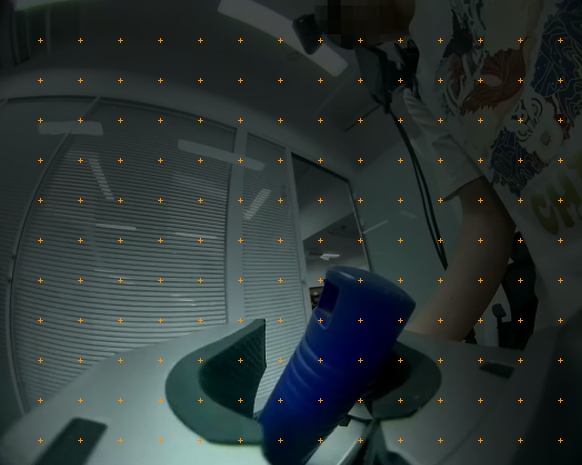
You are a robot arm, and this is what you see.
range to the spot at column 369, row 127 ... 2.47 m
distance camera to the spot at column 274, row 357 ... 0.86 m
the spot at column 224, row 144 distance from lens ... 1.23 m
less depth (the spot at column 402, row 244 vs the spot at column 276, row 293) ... the spot at column 276, row 293
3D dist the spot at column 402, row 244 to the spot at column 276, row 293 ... 1.44 m
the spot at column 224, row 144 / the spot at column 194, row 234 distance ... 0.79 m
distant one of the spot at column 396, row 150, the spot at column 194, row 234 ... the spot at column 396, row 150
